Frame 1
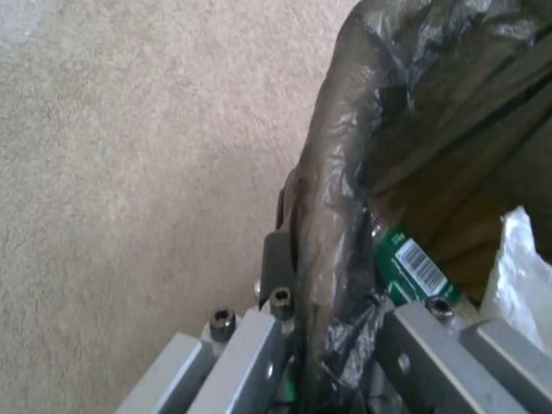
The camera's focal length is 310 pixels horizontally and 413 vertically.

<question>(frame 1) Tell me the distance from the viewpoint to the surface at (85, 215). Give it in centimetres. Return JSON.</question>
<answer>{"value_cm": 30.1}</answer>
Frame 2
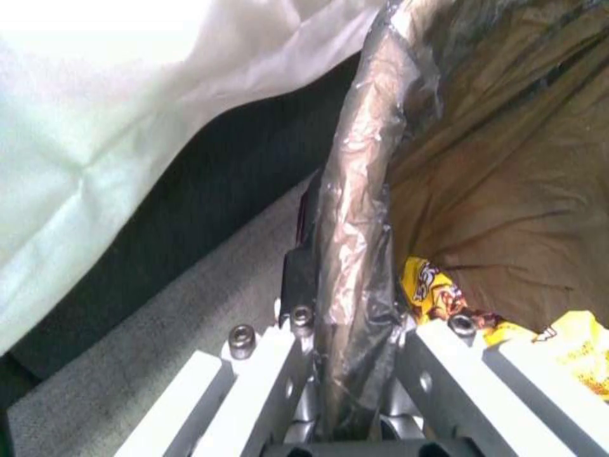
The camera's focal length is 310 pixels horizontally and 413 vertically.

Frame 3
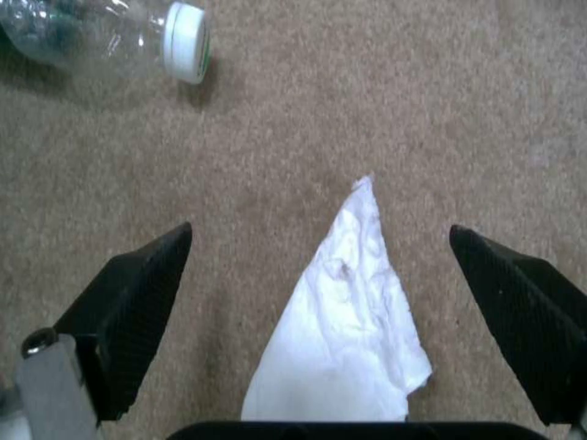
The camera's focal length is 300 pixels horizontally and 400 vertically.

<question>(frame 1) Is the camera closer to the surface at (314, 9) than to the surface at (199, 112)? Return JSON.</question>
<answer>{"value": false}</answer>
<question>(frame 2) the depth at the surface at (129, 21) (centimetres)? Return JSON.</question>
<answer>{"value_cm": 8.9}</answer>
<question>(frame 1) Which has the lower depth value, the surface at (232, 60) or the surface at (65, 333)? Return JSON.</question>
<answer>{"value": "surface at (65, 333)"}</answer>
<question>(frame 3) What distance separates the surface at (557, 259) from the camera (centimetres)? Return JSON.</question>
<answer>{"value_cm": 18.0}</answer>
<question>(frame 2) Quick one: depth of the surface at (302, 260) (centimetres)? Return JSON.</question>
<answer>{"value_cm": 12.2}</answer>
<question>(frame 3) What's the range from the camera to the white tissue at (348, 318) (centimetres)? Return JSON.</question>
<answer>{"value_cm": 13.6}</answer>
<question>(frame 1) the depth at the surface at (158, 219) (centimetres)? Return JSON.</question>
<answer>{"value_cm": 31.6}</answer>
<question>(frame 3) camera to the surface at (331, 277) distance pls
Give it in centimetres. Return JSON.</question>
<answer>{"value_cm": 14.2}</answer>
